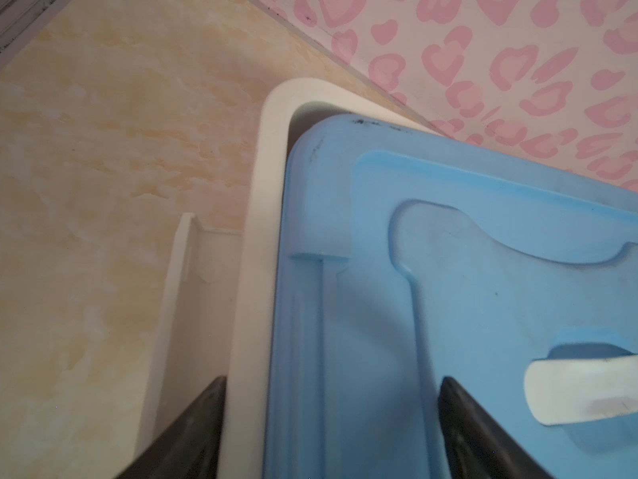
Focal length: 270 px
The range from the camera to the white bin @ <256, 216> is 10.0 centimetres.
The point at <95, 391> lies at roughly 20.4 centimetres from the camera.
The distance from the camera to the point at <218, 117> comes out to 30.1 centimetres.
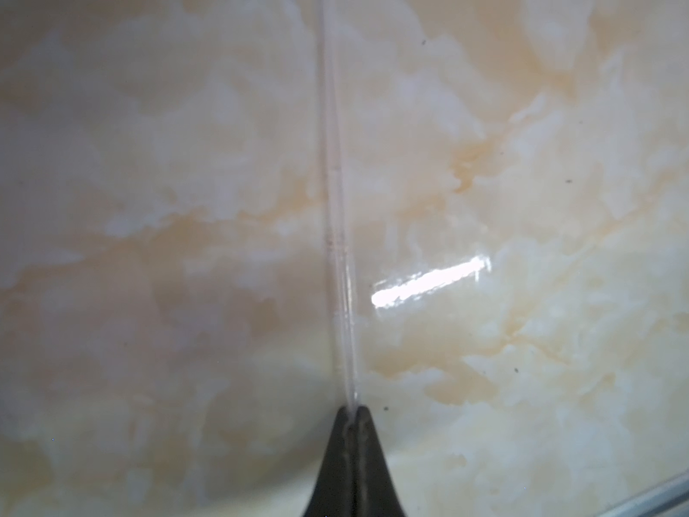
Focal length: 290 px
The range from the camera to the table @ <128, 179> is 7.3 centimetres.
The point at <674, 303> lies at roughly 11.3 centimetres from the camera.
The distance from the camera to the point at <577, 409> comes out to 11.6 centimetres.
